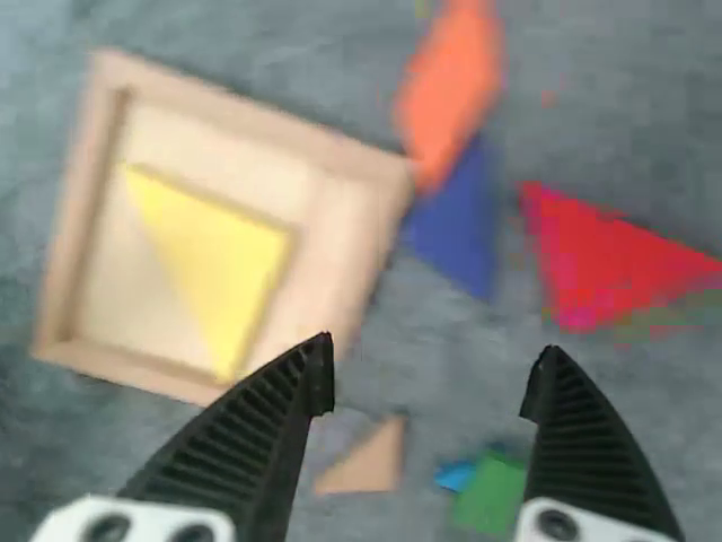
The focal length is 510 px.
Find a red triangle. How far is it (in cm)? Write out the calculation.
Position in the image: (605, 265)
Opposite edges: (585, 331), (627, 221)
Apparent size = √((627 − 585)² + (331 − 221)²) = 118 px
Real size ≈ 4.9 cm
Distance from the camera = focal length × real size / apparent size = 510 × 4.9 / 118 = 21.2 cm
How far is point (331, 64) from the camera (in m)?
0.187
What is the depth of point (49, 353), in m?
0.212
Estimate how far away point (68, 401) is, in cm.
22.5
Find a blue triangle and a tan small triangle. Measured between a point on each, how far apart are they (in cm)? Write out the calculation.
Blue triangle: at (456, 220), depth ≈ 19.5 cm
Tan small triangle: at (366, 456), depth ≈ 22.5 cm
Gap in the image plane ≈ 10.7 cm
Depth gap = 22.5 − 19.5 = 3.0 cm
Total distance = √(gap in the image plane² + depth gap²) = √(10.7² + 3.0²) = 11.1 cm
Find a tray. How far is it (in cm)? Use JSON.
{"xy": [361, 216], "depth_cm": 20.1}
